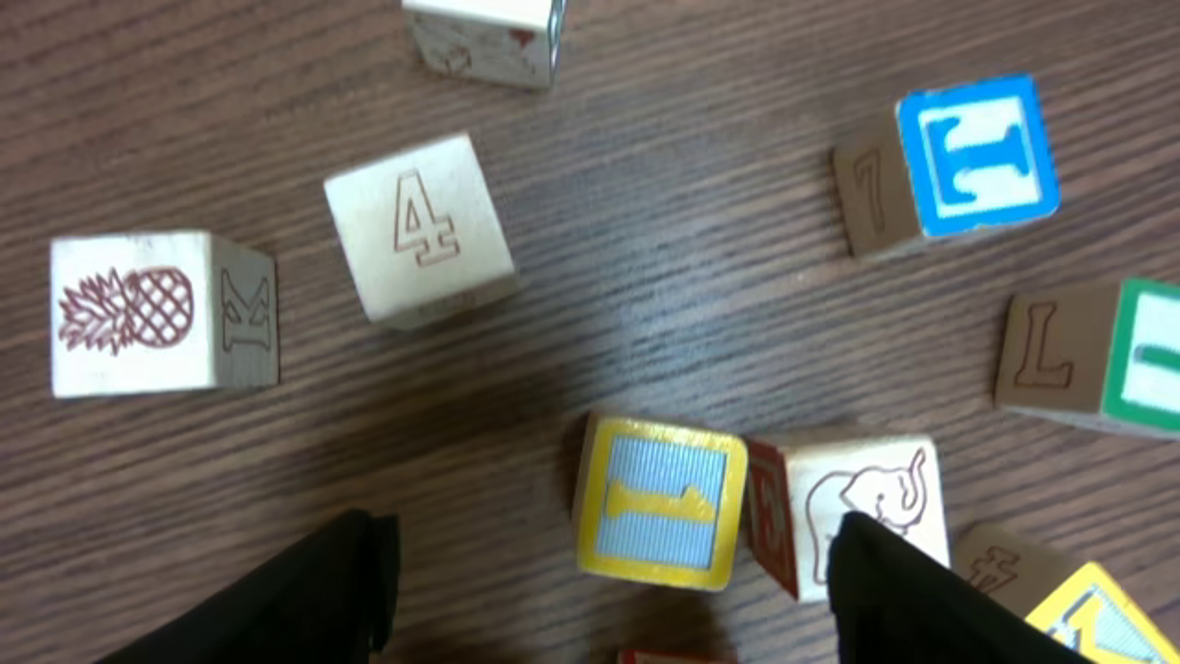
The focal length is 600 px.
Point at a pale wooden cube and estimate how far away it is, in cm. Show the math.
Position in the image: (166, 296)
Endpoints: (158, 234), (167, 390)
Size in pixels = √((167 − 158)² + (390 − 234)²) = 156 px
Real size ≈ 2.9 cm
Distance from the camera = focal length × real size ÷ size in pixels = 600 × 2.9 ÷ 156 = 11.2 cm
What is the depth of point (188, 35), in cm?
14.6
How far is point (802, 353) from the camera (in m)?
0.146
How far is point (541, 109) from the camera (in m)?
0.148
